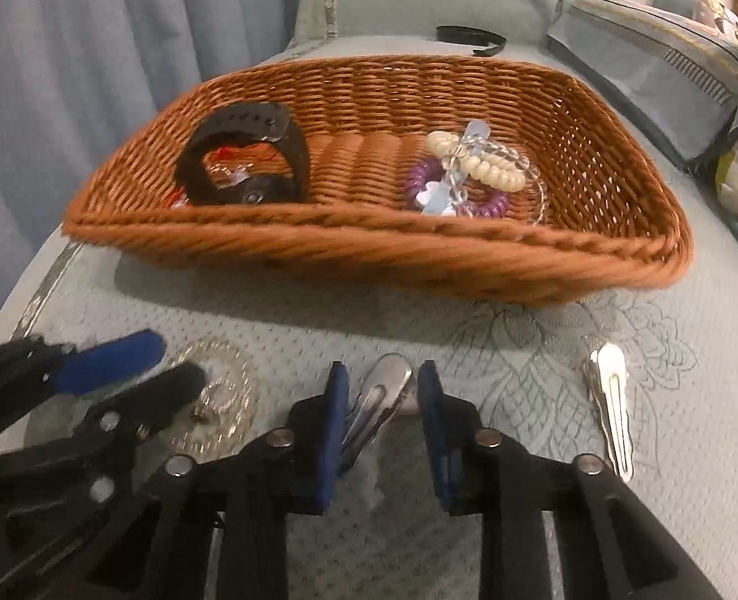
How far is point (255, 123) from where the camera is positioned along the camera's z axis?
11.4cm

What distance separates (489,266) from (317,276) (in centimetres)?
8.4

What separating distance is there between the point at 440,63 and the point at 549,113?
0.082 metres

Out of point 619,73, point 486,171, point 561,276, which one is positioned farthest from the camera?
point 619,73

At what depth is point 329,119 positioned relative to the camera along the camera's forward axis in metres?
0.226

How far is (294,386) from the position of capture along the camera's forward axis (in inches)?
5.04

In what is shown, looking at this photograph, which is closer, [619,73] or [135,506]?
[135,506]

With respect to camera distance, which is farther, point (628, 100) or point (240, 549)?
point (628, 100)

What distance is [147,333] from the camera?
0.446 feet

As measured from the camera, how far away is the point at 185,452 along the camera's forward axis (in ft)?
0.369

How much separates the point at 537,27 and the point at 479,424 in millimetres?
1052

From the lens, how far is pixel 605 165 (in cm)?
12.4

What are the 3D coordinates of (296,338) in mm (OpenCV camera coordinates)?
(-31, 16, 142)

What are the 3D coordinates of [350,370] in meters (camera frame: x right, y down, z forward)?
(-0.007, 0.027, 0.130)

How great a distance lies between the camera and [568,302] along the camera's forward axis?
0.139 m

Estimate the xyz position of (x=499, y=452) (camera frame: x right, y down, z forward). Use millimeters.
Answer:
(31, 36, 71)

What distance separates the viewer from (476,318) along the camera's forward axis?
0.458ft

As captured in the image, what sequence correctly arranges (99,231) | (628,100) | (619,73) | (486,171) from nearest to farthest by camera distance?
(99,231), (486,171), (628,100), (619,73)

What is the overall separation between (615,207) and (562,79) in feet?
0.387

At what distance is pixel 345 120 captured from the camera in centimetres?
22.5

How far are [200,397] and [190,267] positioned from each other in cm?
7.7

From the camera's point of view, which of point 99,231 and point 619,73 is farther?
point 619,73

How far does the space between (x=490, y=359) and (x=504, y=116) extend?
6.85 inches
